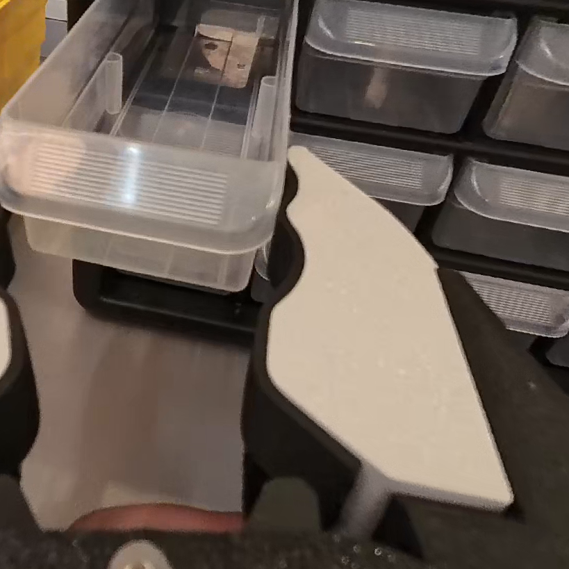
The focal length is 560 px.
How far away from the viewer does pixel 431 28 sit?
0.537 feet

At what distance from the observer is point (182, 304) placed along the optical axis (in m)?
0.243

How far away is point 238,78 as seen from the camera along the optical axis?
0.535 feet

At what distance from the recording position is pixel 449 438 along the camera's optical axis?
76mm

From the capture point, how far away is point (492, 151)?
197 mm

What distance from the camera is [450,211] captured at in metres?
0.216

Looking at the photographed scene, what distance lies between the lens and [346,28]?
16.0cm

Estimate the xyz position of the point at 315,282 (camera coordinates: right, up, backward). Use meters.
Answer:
(0.004, 0.001, -0.091)

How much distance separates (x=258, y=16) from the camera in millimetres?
168

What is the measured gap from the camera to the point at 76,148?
9.5 centimetres
